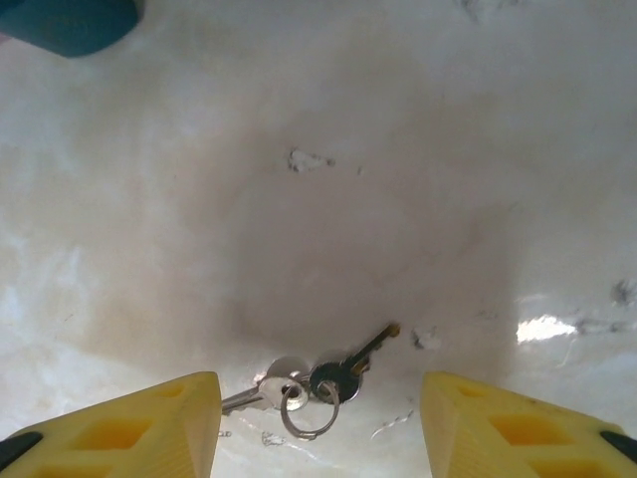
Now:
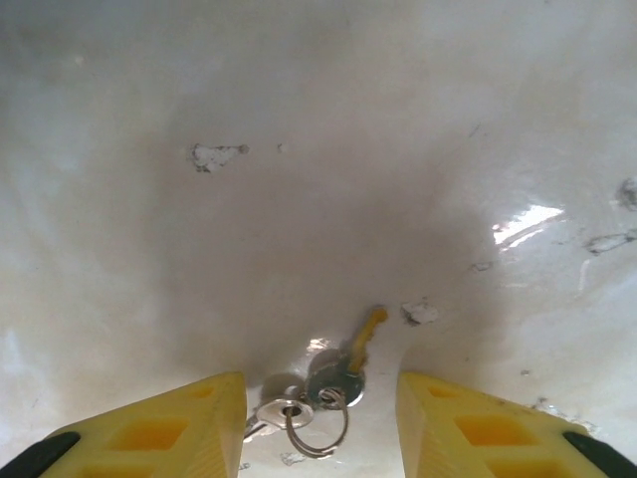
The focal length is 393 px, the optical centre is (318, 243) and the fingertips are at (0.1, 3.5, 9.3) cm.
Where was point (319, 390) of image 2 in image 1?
[320, 381]
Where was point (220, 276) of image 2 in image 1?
[274, 257]
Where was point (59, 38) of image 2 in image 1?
[226, 41]
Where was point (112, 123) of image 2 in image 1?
[238, 113]
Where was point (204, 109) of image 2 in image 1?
[313, 123]
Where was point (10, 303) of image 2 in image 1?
[89, 225]
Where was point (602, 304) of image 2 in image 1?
[579, 379]
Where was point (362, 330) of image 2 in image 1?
[374, 339]
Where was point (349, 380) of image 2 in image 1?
[348, 380]
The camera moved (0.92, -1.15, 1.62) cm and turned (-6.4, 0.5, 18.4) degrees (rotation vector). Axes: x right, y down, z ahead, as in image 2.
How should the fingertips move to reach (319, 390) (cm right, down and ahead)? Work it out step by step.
Same point in image 1: (320, 381)
Lens distortion: small
With the camera's turn undone = (320, 381) rotated by (6.4, -0.5, -18.4) degrees = (352, 327)
Shift in y = 327 − 390 = -63 px
Pixels from centre = 327 − 243 = 84 px
Depth = (focal length × move down − pixels from centre × move ahead) ÷ shift = (393 × (-1.15) − 84 × 1.62) ÷ (-63) = (-451.95 − 136.08) ÷ (-63) = -588.03 ÷ (-63) = 9.3 cm
Right of the camera = (x − centre x) × depth ÷ focal length = (319 − 318) × 9.3 ÷ 393 = 0.0 cm
Down from the camera = (y − centre y) × depth ÷ focal length = (390 − 243) × 9.3 ÷ 393 = 3.5 cm
From the fingertips = (right, down, depth) − fingertips = (0.0, 3.5, 9.3) − (0.1, 3.5, 9.3) = (-0.1, 0.0, 0.0) cm
Between the fingers? yes
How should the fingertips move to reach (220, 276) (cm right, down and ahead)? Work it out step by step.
Same point in image 1: (274, 257)
Lens distortion: small
With the camera's turn undone = (274, 257) rotated by (6.4, -0.5, -18.4) degrees = (270, 228)
Shift in x = 270 − 220 = 50 px
Pixels from centre = 270 − 318 = -48 px
Depth = (focal length × move right − pixels from centre × move ahead) ÷ shift = (393 × 0.92 − (-48) × 1.62) ÷ 50 = (361.56 − (-77.76)) ÷ 50 = 439.32 ÷ 50 = 8.8 cm
Right of the camera = (x − centre x) × depth ÷ focal length = (220 − 318) × 8.8 ÷ 393 = -2.2 cm
Down from the camera = (y − centre y) × depth ÷ focal length = (276 − 243) × 8.8 ÷ 393 = 0.7 cm
From the fingertips = (right, down, depth) − fingertips = (-2.2, 0.7, 8.8) − (0.1, 3.5, 9.3) = (-2.3, -2.8, -0.5) cm
Between the fingers? no
